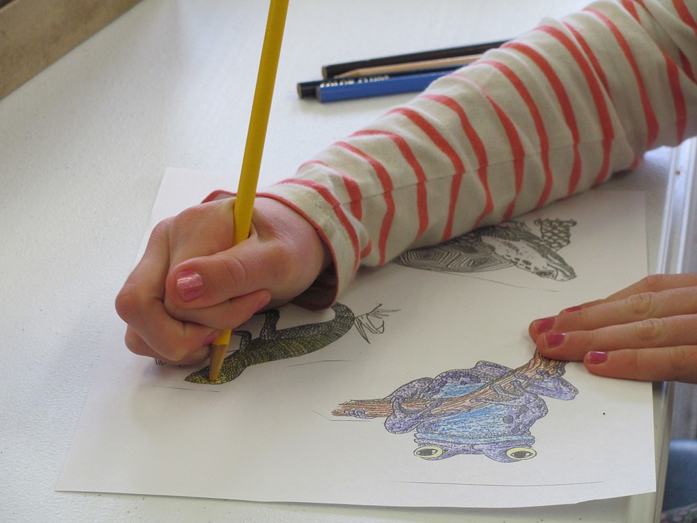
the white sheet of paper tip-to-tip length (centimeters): 27.0
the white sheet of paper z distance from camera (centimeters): 55.6
